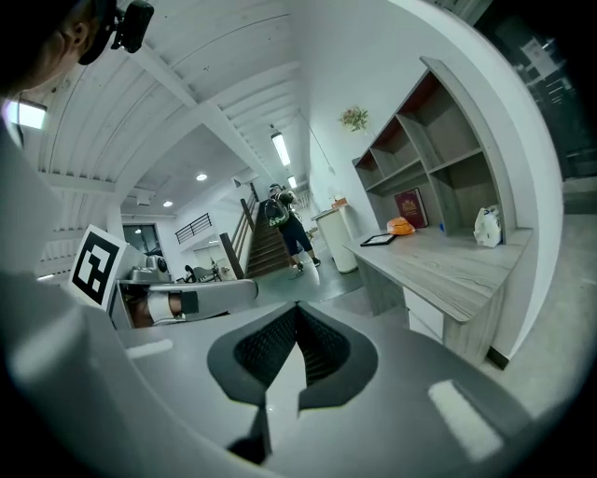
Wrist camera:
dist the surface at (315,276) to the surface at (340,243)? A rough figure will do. Approx. 0.6 m.
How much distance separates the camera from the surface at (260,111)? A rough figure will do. Approx. 1.7 m.
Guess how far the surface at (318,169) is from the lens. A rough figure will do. Approx. 2.8 m.
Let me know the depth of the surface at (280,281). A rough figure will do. Approx. 2.3 m.
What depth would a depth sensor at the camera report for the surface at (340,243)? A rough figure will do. Approx. 1.5 m.
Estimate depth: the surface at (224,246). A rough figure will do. Approx. 3.1 m.
